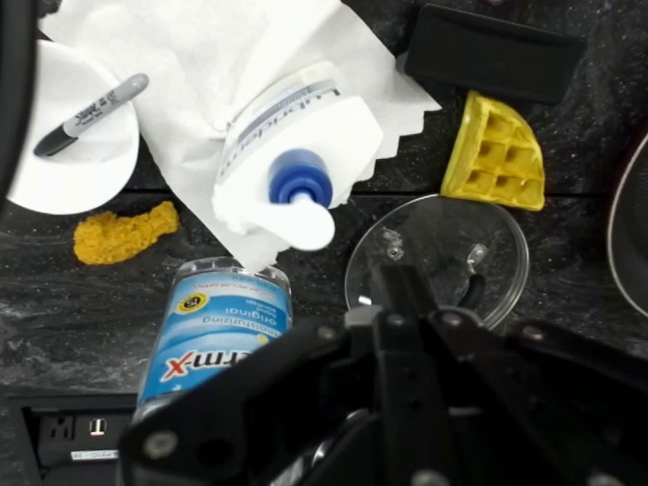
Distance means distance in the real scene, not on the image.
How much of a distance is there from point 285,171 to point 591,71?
0.988ft

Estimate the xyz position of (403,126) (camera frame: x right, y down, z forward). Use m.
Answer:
(0.063, -0.092, 0.396)

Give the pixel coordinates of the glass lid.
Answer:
(441, 229)

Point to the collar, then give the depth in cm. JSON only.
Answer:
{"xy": [300, 172], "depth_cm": 22.8}

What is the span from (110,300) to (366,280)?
234 millimetres

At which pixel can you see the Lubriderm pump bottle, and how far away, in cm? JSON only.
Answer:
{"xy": [289, 127], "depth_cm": 23.9}

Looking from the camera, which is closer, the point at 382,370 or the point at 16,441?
the point at 382,370

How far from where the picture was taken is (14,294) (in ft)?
1.386

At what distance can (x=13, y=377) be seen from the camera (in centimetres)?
46.2

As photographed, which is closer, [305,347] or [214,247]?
[305,347]

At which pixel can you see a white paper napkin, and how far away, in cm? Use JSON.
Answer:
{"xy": [192, 73], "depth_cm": 36.0}

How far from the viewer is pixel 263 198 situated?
0.249 metres

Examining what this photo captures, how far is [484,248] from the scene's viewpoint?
1.424 ft

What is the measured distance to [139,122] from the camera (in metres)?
0.371

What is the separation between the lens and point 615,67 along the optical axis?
0.401 m

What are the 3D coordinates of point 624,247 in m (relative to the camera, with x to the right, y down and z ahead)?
(0.267, 0.004, 0.455)

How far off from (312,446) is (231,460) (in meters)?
0.035

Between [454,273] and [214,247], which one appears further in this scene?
[454,273]

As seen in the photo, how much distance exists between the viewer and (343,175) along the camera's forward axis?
25.2cm

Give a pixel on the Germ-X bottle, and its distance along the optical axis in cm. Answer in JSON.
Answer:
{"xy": [225, 316], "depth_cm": 35.0}

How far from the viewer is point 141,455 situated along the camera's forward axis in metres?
0.081

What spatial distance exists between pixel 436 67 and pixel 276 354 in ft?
0.994
